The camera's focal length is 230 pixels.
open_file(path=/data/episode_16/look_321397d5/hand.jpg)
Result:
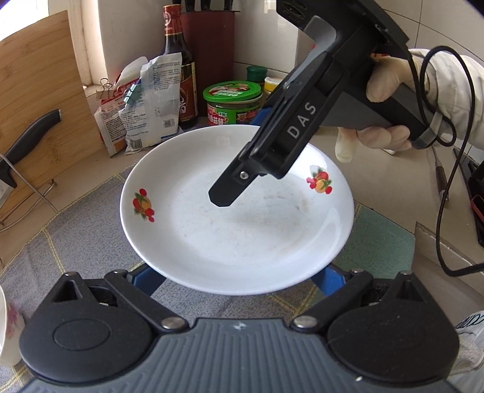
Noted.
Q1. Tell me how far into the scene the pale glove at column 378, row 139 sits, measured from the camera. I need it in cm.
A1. 14.3

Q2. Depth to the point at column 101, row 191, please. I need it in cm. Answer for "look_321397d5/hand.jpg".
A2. 28.0

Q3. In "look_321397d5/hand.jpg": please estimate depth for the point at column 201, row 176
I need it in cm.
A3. 18.6

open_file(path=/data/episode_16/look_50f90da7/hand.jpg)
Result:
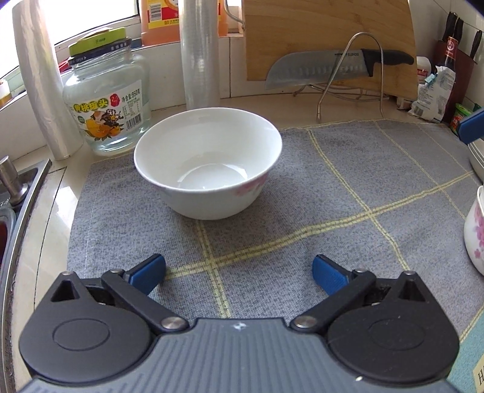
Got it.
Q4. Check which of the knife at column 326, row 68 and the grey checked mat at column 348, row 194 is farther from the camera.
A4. knife

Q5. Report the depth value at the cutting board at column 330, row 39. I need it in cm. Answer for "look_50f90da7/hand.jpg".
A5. 24.1

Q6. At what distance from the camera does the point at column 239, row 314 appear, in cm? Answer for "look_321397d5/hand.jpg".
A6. 17.9

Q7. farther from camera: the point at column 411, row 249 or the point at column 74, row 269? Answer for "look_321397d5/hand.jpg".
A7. point at column 411, row 249

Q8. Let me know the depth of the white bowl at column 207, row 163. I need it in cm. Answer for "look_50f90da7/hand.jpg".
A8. 19.9

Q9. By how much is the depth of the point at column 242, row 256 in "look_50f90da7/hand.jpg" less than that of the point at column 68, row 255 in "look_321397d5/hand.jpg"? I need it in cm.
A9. 4.8

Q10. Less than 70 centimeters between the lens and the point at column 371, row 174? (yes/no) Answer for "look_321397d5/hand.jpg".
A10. Yes

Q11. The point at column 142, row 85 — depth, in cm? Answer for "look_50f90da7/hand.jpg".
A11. 20.6

